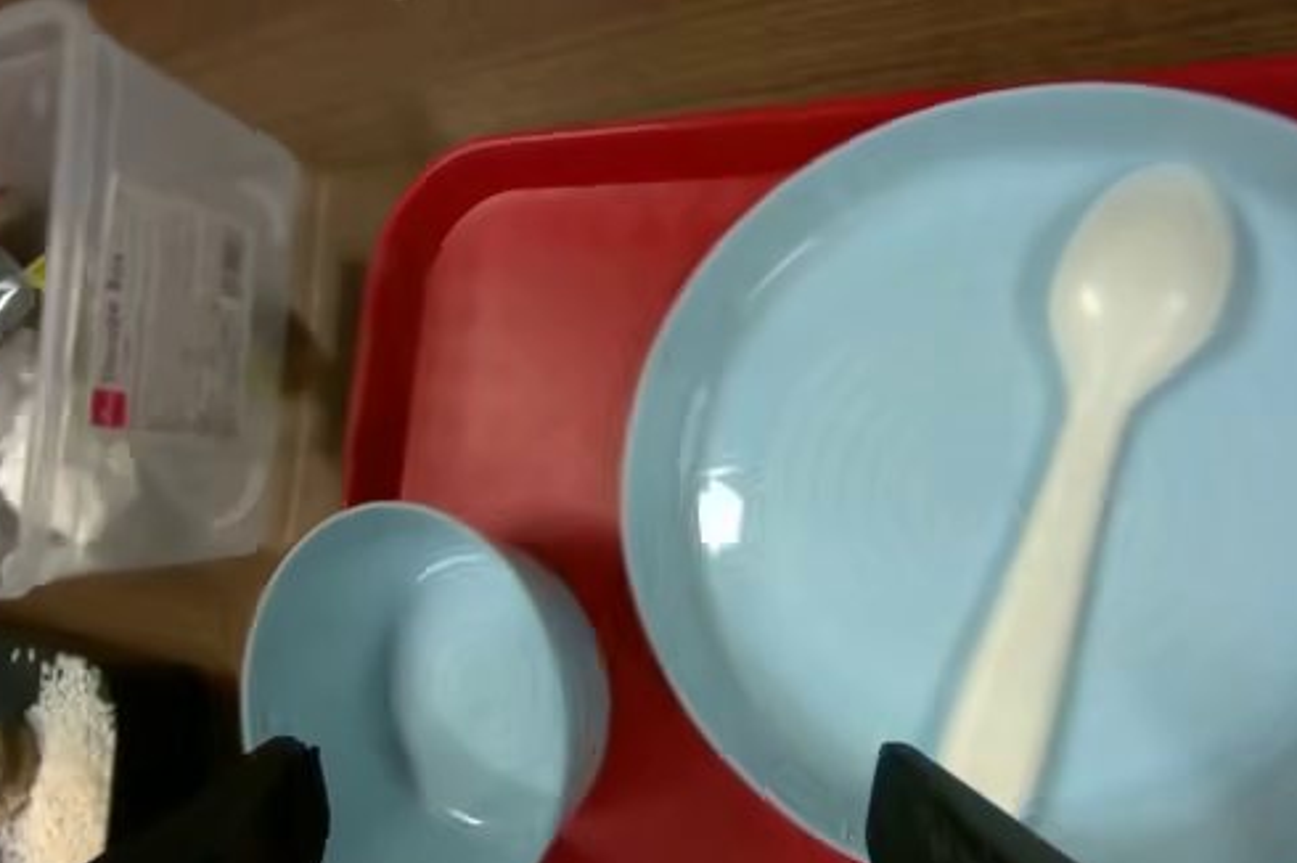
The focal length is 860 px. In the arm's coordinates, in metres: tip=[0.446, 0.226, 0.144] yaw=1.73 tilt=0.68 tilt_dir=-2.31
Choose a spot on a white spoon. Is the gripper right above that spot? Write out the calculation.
White spoon: pixel (1073, 483)
Spot straight below the gripper: (842, 644)
Error right in the picture ≈ 0.054 m
Error up in the picture ≈ 0.040 m
Picture right, in the arm's axes = (cos(yaw), sin(yaw)) = (cos(1.73), sin(1.73)) = (-0.159, 0.987)
Picture up, in the arm's axes = (-sin(yaw), cos(yaw)) = (-0.987, -0.159)
Move = error right × picture right + error up × picture up = 0.054 × (-0.159, 0.987) + 0.040 × (-0.987, -0.159) = (-0.048, 0.047) m
New position = tip + move = (0.446, 0.226) + (-0.048, 0.047) = (0.398, 0.273) m
Distance to move = √((-0.048)² + 0.047²) = 0.067 m
Lined up (within 0.02 m)? 0.067 ≥ 0.02, so no
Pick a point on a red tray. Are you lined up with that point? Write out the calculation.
Red tray: pixel (520, 340)
Spot straight below the gripper: (842, 644)
Error right in the picture ≈ -0.103 m
Error up in the picture ≈ 0.092 m
Picture right, in the arm's axes = (cos(yaw), sin(yaw)) = (cos(1.73), sin(1.73)) = (-0.159, 0.987)
Picture up, in the arm's axes = (-sin(yaw), cos(yaw)) = (-0.987, -0.159)
Move = error right × picture right + error up × picture up = -0.103 × (-0.159, 0.987) + 0.092 × (-0.987, -0.159) = (-0.074, -0.116) m
New position = tip + move = (0.446, 0.226) + (-0.074, -0.116) = (0.372, 0.110) m
Distance to move = √((-0.074)² + (-0.116)²) = 0.138 m
Lined up (within 0.02 m)? 0.138 ≥ 0.02, so no
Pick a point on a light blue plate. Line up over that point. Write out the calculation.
Light blue plate: pixel (808, 469)
Spot straight below the gripper: (842, 644)
Error right in the picture ≈ -0.008 m
Error up in the picture ≈ 0.046 m
Picture right, in the arm's axes = (cos(yaw), sin(yaw)) = (cos(1.73), sin(1.73)) = (-0.159, 0.987)
Picture up, in the arm's axes = (-sin(yaw), cos(yaw)) = (-0.987, -0.159)
Move = error right × picture right + error up × picture up = -0.008 × (-0.159, 0.987) + 0.046 × (-0.987, -0.159) = (-0.044, -0.015) m
New position = tip + move = (0.446, 0.226) + (-0.044, -0.015) = (0.402, 0.211) m
Distance to move = √((-0.044)² + (-0.015)²) = 0.046 m
Lined up before the move (within 0.02 m)? 0.046 ≥ 0.02, so no
